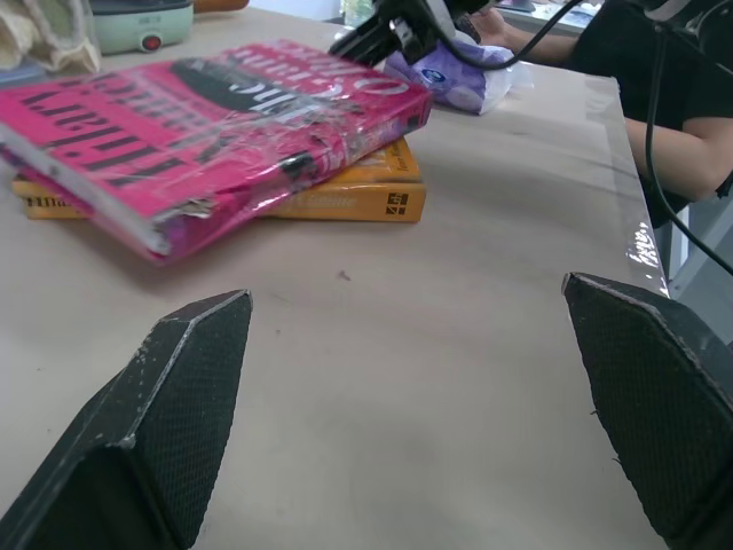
Prompt: What is the depth value of point (x=338, y=370), in centimeters?
Response: 17.7 centimeters

Prompt: quick q: the purple packet seen at (x=458, y=86) under 20 centimeters from the cam?
Response: no

Prompt: Depth to point (x=616, y=193), please. Give it in centimeters.
Response: 33.8 centimeters

Prompt: closest to cam between point (x=420, y=517) and point (x=696, y=359)?
Response: point (x=696, y=359)

Prompt: What is the depth value of point (x=683, y=484), in centimeters?
Response: 6.3 centimeters

Prompt: Estimate the distance from the camera to point (x=503, y=114). Give it in centimeters.
Response: 44.9 centimeters

Prompt: How far away does point (x=55, y=23) sit from the point where this was shot, in centimeters?
Response: 40.6 centimeters

